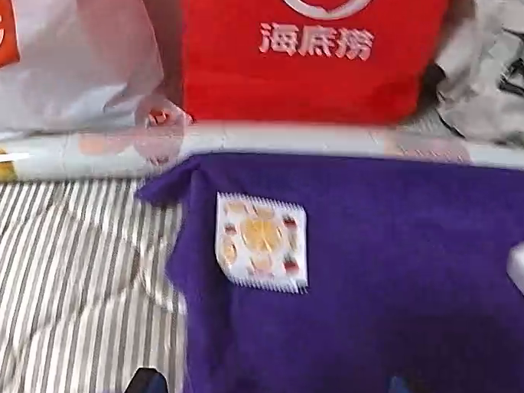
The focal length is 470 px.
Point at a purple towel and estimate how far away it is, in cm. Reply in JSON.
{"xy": [411, 292], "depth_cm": 32.5}
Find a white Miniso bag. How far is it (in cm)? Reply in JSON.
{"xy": [8, 8], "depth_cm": 24.6}
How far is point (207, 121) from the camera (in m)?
0.43
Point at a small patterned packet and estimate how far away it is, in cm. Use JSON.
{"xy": [258, 236], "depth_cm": 31.7}
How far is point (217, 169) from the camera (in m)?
0.33
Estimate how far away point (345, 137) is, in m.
0.38
